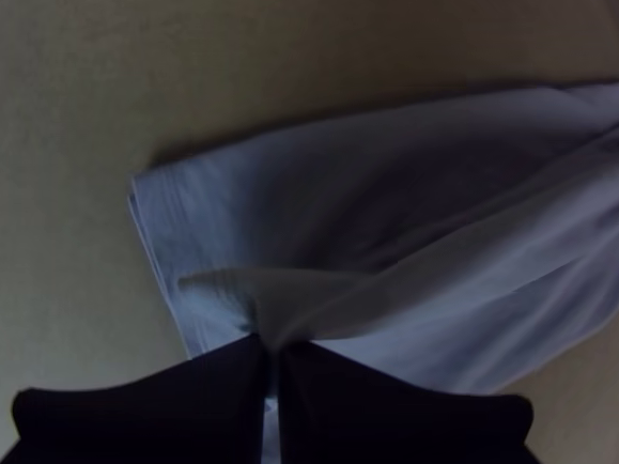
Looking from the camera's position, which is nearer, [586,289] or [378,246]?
[378,246]

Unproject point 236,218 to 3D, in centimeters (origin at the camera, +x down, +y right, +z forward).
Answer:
(-0.6, -3.5, 17.5)

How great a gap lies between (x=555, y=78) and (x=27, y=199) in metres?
0.38

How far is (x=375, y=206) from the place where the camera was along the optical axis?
183 millimetres

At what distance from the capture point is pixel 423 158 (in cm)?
18.9

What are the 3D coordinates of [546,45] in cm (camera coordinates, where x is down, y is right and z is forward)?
(-15.6, 20.4, 23.4)

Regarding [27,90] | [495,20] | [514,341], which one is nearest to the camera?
[27,90]

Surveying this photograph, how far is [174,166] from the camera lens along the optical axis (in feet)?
0.57

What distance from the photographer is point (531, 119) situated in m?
0.20

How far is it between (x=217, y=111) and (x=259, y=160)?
36mm

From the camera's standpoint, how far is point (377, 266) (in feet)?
0.59

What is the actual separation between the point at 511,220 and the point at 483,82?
3.79 inches

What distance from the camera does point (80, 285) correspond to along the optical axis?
0.16 meters

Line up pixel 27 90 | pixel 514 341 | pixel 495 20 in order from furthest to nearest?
1. pixel 495 20
2. pixel 514 341
3. pixel 27 90

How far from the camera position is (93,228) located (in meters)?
0.17

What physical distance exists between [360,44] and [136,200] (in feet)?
0.51

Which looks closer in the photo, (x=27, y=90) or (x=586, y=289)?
(x=27, y=90)

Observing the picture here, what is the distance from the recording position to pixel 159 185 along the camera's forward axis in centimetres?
17.2

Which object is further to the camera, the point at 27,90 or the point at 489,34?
the point at 489,34

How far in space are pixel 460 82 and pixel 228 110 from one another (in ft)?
0.48

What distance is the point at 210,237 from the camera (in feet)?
0.57

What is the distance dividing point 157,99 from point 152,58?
1.07 inches

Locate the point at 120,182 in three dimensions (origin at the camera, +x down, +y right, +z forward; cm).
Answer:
(-2.6, -9.5, 17.0)
